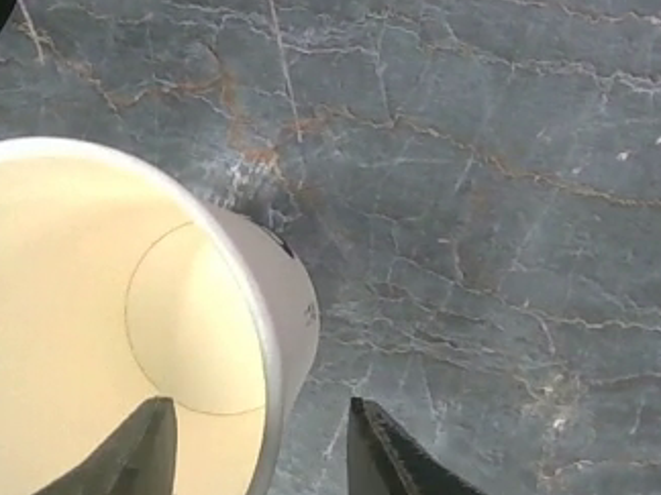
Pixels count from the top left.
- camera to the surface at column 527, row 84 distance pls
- 23.3 centimetres
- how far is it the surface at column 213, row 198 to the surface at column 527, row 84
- 9.8 centimetres
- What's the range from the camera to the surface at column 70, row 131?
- 25.6 centimetres
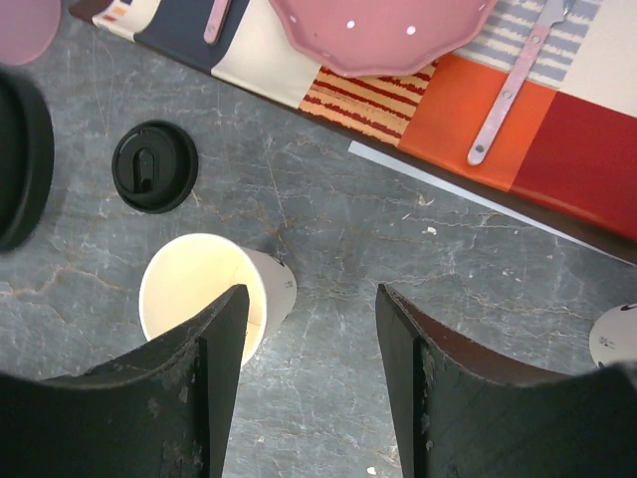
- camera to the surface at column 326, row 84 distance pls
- 33.5 centimetres
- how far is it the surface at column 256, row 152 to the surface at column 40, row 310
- 28.5 centimetres
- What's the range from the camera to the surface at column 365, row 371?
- 32.3 centimetres
